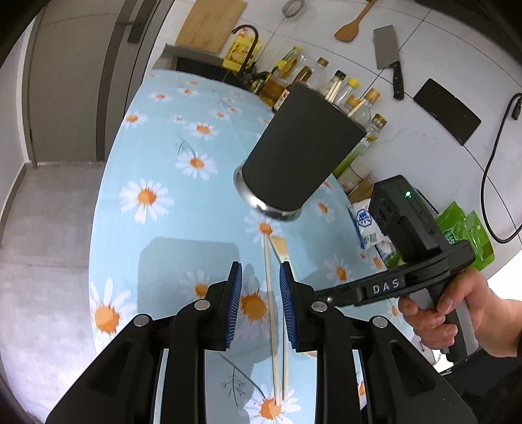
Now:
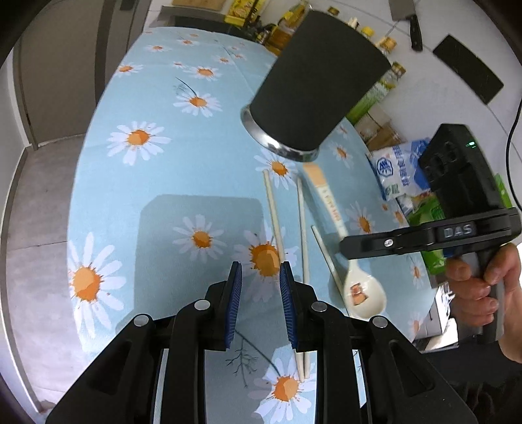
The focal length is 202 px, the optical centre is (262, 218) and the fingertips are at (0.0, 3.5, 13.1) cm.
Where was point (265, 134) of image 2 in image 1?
[254, 196]
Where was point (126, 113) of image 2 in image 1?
[133, 169]
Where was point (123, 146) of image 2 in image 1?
[134, 204]
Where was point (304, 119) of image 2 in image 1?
[288, 186]
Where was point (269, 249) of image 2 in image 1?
[256, 299]
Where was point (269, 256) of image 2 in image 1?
[255, 304]
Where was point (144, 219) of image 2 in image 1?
[155, 270]
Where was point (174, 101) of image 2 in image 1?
[175, 161]
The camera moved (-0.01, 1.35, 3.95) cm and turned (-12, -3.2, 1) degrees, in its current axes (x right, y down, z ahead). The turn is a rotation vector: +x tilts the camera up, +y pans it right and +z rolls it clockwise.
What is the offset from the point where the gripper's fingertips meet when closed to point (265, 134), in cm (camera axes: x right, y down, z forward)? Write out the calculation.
Same point in image 1: (254, 196)
Lens distortion: too large to triangulate
Depth by eye ≈ 21.7 cm
Right of the camera ≈ 0.3 cm
Down from the camera ≈ -9.5 cm
Offset = (right, down, depth) - fingertips = (0.3, -9.5, 21.7) - (0.0, 3.5, 13.1) = (0.3, -13.0, 8.6) cm
Between the fingers? no
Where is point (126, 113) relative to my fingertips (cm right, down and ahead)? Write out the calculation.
Same point in image 1: (133, 169)
Lens distortion: too large to triangulate
Depth by eye ≈ 15.7 cm
Right of the camera ≈ -14.5 cm
Down from the camera ≈ -11.1 cm
Offset = (right, down, depth) - fingertips = (-14.5, -11.1, 15.7) - (0.0, 3.5, 13.1) = (-14.5, -14.6, 2.6) cm
Between the fingers? no
